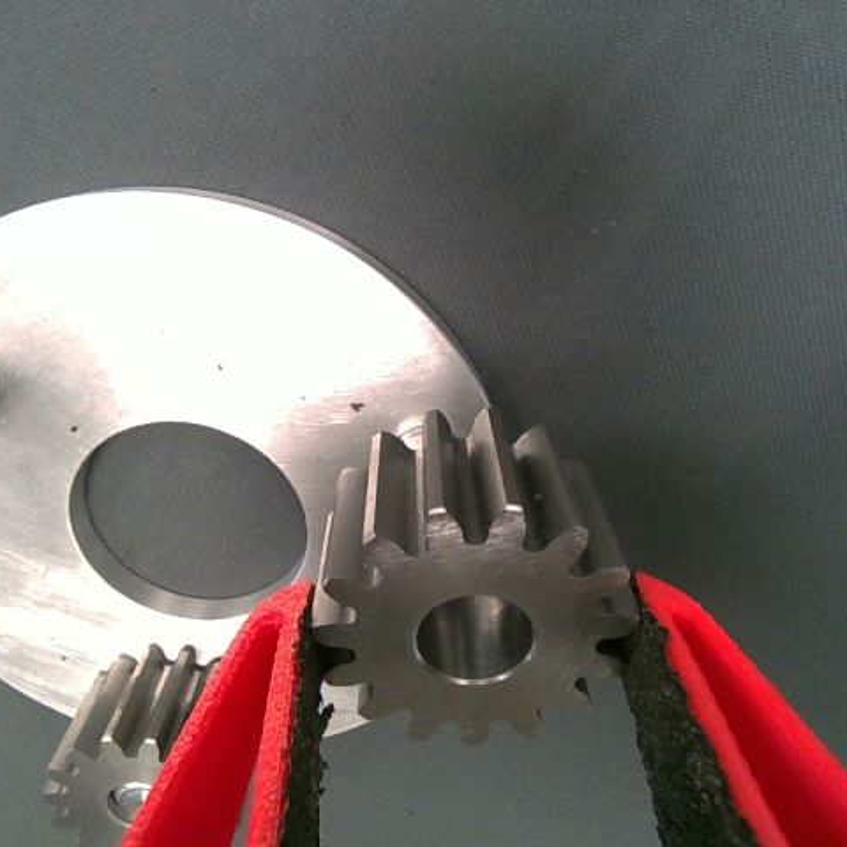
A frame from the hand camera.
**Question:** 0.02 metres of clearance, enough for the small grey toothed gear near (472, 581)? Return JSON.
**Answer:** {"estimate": false}

